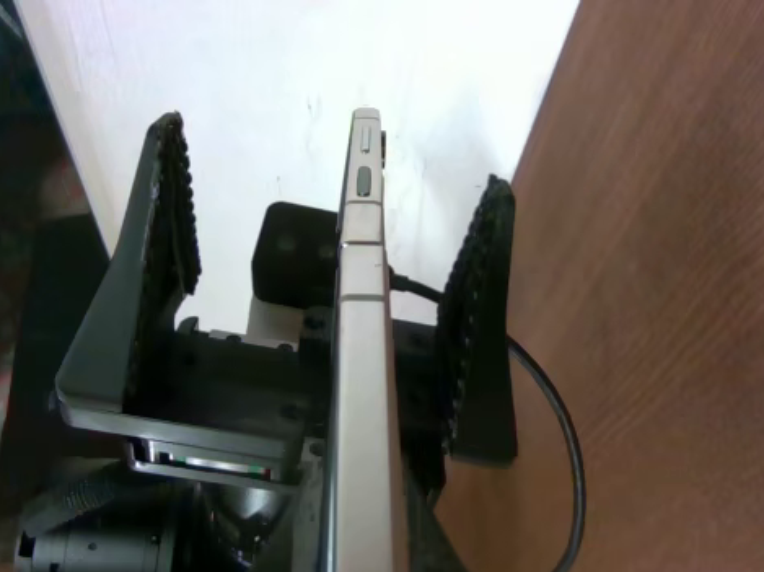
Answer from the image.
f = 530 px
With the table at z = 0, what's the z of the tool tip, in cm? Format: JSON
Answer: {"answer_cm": 25.5}
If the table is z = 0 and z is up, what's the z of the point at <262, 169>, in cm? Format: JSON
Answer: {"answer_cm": 24.0}
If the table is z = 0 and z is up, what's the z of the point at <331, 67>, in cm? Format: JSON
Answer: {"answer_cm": 18.7}
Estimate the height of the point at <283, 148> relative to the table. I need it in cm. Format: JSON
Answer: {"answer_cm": 22.3}
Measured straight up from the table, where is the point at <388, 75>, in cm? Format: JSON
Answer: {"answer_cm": 14.2}
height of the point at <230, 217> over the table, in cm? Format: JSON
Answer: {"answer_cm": 27.1}
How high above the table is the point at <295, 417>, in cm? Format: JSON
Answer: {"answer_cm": 26.0}
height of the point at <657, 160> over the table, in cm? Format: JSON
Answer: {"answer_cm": 0.0}
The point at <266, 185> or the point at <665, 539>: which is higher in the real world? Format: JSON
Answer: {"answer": "point at <266, 185>"}
